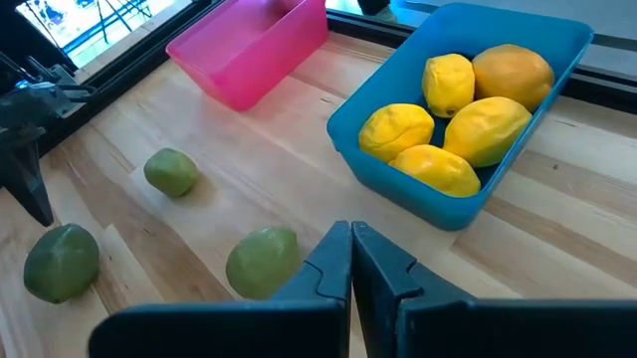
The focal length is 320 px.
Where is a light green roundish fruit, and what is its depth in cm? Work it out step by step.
Position in the image: (63, 259)
Opposite edges: (35, 245), (90, 283)
Span in pixels = sqrt((90 - 35)^2 + (283 - 245)^2) = 67 px
Actual span: about 5.7 cm
Depth = focal length * actual span / span in pixels = 320 * 5.7 / 67 = 27.2 cm
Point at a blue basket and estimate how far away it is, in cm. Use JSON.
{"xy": [465, 28], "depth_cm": 30.0}
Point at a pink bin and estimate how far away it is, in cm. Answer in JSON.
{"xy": [249, 69], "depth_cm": 36.3}
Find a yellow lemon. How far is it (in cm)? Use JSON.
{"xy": [396, 129], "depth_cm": 26.1}
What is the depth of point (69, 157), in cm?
44.3
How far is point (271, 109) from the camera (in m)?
0.39
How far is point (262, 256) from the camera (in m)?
0.23
